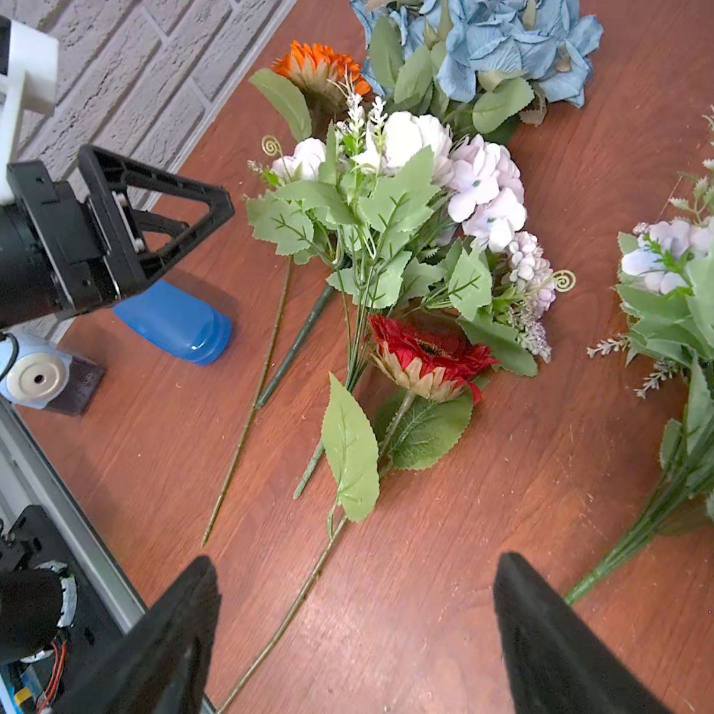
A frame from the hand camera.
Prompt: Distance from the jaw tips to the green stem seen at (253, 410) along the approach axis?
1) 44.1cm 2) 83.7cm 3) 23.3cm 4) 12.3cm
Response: 3

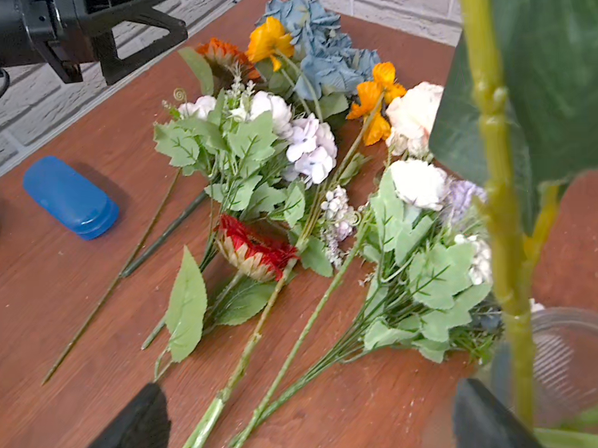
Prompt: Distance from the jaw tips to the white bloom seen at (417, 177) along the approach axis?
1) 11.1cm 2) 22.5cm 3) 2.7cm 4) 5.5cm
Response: 2

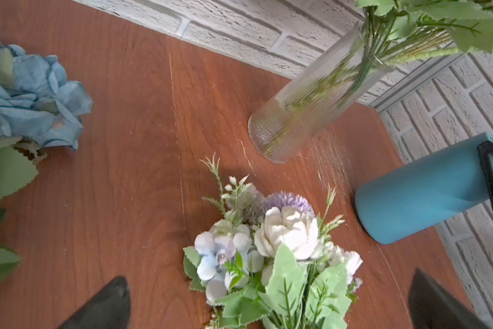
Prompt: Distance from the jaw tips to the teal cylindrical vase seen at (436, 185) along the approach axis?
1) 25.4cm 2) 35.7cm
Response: 1

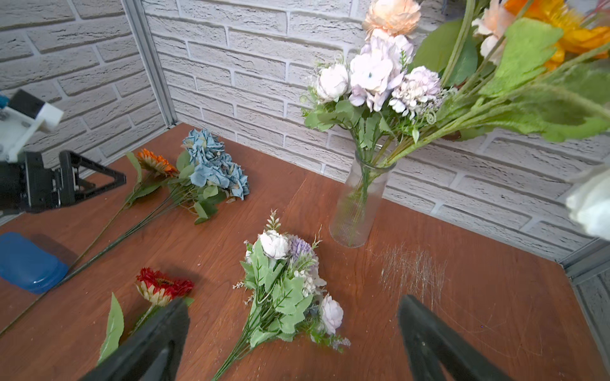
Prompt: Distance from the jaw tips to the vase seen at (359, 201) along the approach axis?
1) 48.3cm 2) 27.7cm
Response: 2

